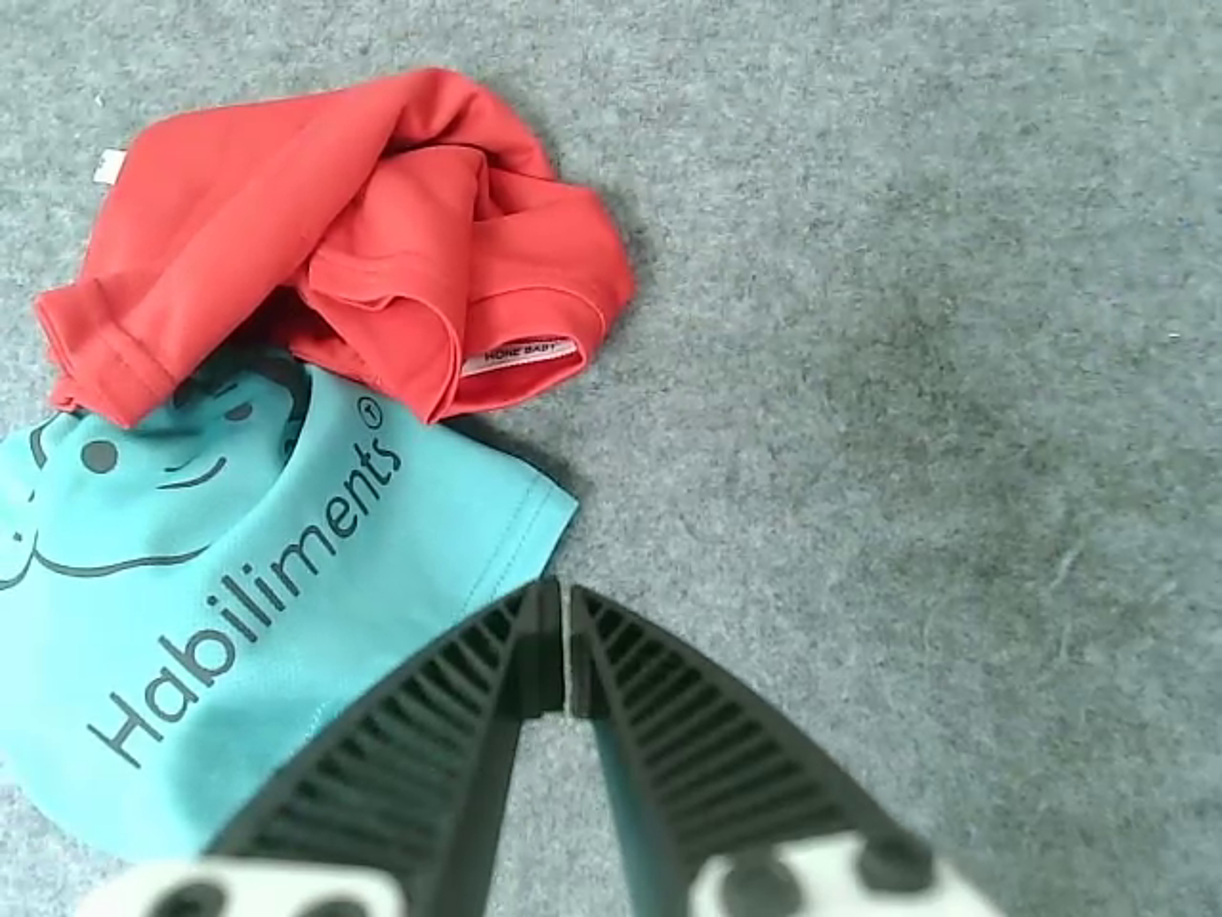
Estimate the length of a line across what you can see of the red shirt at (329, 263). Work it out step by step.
True size ≈ 17.9 cm
Opposite edges: (41, 317), (605, 212)
Apparent size = √((605 - 41)² + (317 - 212)²) = 574 px
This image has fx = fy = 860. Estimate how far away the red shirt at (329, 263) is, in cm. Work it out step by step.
Depth = focal length × true size / apparent size = 860 × 17.9 / 574 = 26.8 cm
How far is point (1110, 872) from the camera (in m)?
0.268
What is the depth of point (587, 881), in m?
0.289
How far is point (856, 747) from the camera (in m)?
0.284
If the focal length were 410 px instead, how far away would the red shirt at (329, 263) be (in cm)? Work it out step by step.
Depth = focal length × true size / apparent size = 410 × 17.9 / 574 = 12.8 cm
